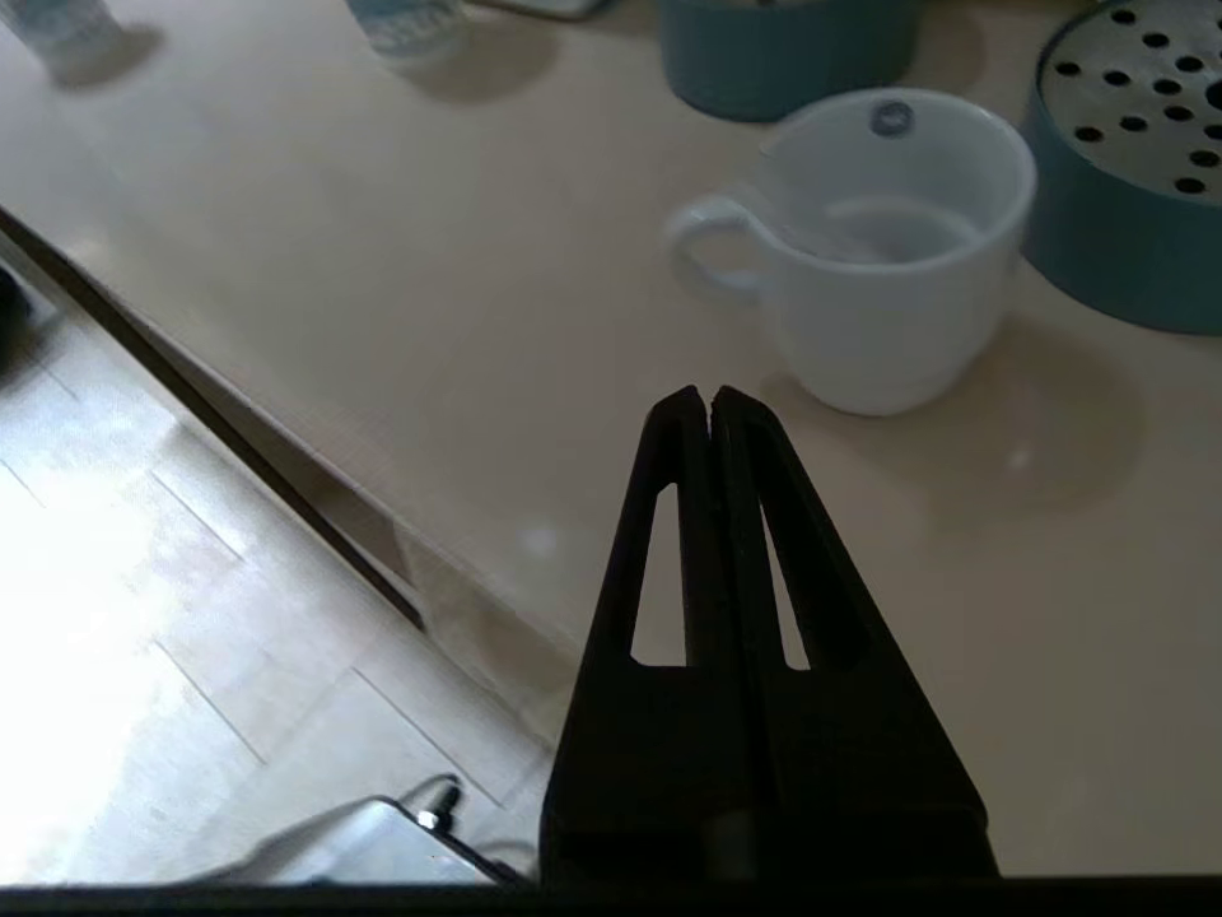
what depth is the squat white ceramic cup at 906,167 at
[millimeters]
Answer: 248mm
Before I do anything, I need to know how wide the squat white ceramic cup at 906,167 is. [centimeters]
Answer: 8.7cm
